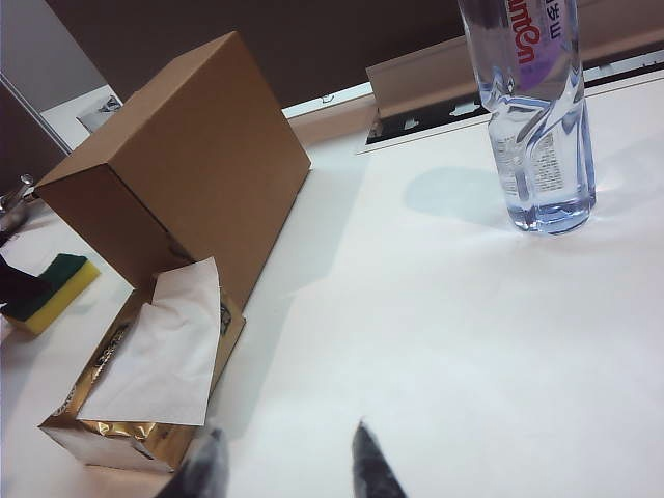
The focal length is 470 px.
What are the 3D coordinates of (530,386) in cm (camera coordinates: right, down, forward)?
(11.2, 8.1, 27.7)

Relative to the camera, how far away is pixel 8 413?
1.542 ft

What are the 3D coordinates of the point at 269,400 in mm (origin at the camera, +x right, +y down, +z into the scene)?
(-51, 113, 348)

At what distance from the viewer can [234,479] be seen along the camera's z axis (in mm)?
311

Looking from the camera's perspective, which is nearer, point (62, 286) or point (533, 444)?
point (533, 444)

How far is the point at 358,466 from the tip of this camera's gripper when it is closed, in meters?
0.211

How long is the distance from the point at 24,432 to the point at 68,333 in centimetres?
12.3

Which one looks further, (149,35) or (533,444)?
(149,35)

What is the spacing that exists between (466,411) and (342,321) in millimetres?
125

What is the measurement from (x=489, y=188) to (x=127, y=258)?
12.67 inches

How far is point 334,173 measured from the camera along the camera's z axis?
0.554m

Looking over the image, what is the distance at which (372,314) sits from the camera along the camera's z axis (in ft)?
1.205

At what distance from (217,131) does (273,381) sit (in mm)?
228

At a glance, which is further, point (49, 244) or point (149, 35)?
point (49, 244)

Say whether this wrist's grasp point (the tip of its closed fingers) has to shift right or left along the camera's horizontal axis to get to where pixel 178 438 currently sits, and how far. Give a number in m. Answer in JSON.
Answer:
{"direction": "left", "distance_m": 0.103}

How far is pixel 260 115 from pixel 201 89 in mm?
87

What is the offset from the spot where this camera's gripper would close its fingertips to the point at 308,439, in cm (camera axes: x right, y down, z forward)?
(-1.0, 8.9, 21.5)

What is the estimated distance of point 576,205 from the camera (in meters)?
0.338

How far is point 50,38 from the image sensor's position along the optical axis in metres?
1.474

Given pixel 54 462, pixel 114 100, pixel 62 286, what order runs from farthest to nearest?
1. pixel 114 100
2. pixel 62 286
3. pixel 54 462

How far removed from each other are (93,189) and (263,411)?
205 mm

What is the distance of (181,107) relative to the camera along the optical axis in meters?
0.396

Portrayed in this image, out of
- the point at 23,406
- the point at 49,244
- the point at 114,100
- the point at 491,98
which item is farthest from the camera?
the point at 114,100

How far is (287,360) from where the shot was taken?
0.369m

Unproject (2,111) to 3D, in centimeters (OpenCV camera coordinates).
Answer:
(-59.0, -23.9, 83.1)

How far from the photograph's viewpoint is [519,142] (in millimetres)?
312

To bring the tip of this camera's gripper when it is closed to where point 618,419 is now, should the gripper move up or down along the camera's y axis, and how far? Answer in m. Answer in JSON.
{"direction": "down", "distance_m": 0.052}
